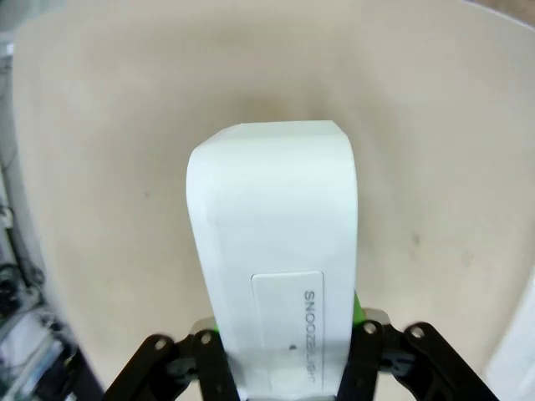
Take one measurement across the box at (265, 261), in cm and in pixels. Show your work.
Real size ≈ 4.5 cm
Opposite edges: (201, 265), (355, 257)
Size in the image = √((355 - 201)² + (265 - 257)²) = 154 px
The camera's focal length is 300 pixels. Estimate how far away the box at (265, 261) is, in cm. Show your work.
Distance = focal length × real size / size in the image = 300 × 4.5 / 154 = 8.8 cm
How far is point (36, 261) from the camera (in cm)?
129.3
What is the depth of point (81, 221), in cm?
20.8
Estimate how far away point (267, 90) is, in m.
0.167
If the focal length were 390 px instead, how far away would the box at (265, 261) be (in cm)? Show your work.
Distance = focal length × real size / size in the image = 390 × 4.5 / 154 = 11.4 cm
